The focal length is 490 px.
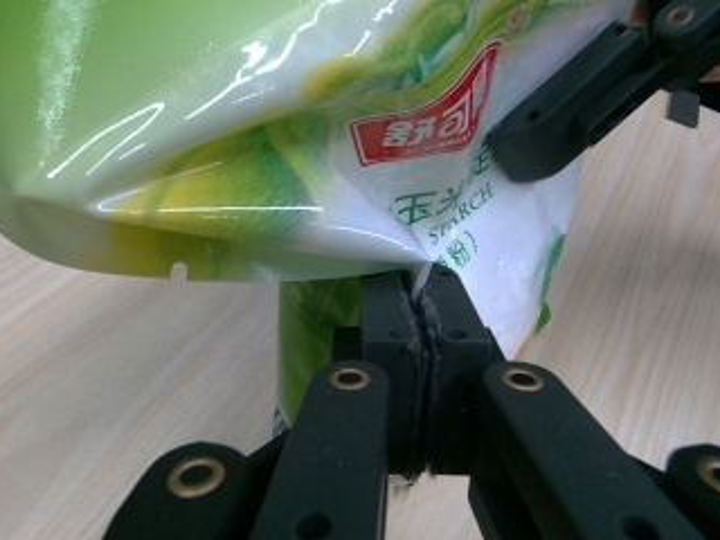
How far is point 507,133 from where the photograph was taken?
99 millimetres

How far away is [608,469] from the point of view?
2.09 inches

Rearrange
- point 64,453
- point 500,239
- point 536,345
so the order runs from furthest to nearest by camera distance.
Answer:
point 536,345
point 64,453
point 500,239

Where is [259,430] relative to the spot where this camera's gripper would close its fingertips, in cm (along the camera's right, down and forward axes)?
(-4.7, 5.2, 6.7)

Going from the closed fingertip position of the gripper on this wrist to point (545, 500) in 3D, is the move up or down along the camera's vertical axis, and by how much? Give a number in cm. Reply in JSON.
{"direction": "down", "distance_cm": 1.7}

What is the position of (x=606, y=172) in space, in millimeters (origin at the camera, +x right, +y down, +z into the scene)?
(152, -60, 299)

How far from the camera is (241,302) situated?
0.693 feet

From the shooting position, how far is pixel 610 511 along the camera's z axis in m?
0.048

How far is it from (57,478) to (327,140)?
0.155m

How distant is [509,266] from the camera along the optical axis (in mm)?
129

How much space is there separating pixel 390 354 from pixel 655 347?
200mm

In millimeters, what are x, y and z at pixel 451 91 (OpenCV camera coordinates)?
(18, -36, 98)

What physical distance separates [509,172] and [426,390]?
0.196 feet

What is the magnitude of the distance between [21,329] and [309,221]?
17.1cm

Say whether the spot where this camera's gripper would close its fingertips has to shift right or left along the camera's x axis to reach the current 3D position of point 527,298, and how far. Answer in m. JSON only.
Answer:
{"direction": "right", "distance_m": 0.040}

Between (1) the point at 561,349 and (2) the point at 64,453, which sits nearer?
(2) the point at 64,453

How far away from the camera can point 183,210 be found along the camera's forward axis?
0.225 feet

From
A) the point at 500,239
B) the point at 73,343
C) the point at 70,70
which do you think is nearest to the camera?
the point at 70,70

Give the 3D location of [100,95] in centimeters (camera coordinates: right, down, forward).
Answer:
(-3.4, -2.3, 6.3)

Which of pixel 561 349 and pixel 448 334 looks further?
pixel 561 349

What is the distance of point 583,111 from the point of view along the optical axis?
0.327 feet

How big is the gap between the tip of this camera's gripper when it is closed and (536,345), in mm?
127

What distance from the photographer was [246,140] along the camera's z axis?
0.242 feet

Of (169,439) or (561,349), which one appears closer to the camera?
(169,439)

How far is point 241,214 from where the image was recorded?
73mm

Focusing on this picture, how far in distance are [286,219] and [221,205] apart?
0.41 inches

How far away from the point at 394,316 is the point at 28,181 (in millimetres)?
56
